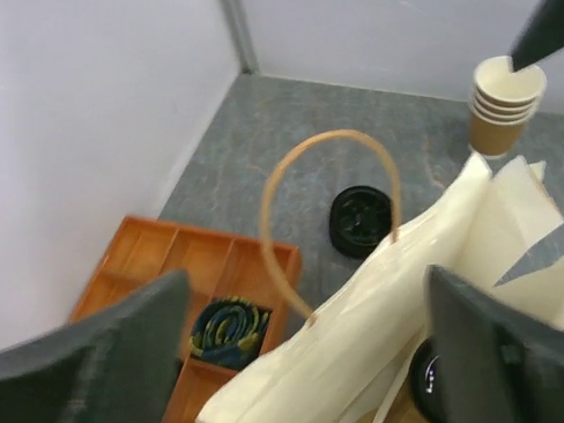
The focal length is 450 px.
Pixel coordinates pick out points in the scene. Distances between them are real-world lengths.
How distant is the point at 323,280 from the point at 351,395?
17.8 centimetres

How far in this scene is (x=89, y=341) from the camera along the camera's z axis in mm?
89

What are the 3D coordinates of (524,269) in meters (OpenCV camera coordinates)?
(0.316, 0.076, 0.568)

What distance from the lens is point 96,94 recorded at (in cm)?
57.6

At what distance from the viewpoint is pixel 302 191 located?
69.6 centimetres

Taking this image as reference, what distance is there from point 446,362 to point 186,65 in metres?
0.698

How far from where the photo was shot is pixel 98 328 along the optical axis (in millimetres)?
96

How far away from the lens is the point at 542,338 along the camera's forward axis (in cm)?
8.4

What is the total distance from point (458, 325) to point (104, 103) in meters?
0.573

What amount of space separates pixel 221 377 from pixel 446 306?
0.465 metres

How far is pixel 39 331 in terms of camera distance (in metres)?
0.563

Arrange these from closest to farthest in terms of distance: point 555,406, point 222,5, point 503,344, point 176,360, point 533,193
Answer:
point 555,406, point 503,344, point 176,360, point 533,193, point 222,5

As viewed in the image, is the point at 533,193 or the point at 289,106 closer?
the point at 533,193

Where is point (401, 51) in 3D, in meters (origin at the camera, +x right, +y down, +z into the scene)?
(0.203, -0.271, 0.760)

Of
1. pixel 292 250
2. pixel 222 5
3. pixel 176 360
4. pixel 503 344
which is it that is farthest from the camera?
pixel 222 5

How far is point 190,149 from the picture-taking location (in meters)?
0.778

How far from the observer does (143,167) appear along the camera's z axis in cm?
68.5

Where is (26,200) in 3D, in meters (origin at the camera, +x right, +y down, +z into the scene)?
(-0.280, -0.012, 0.512)

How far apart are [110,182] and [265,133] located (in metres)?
0.269

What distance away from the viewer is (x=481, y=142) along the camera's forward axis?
65.1 centimetres

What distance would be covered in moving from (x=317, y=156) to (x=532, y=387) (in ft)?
2.185

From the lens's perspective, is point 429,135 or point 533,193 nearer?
point 533,193

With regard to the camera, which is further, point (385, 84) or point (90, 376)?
point (385, 84)
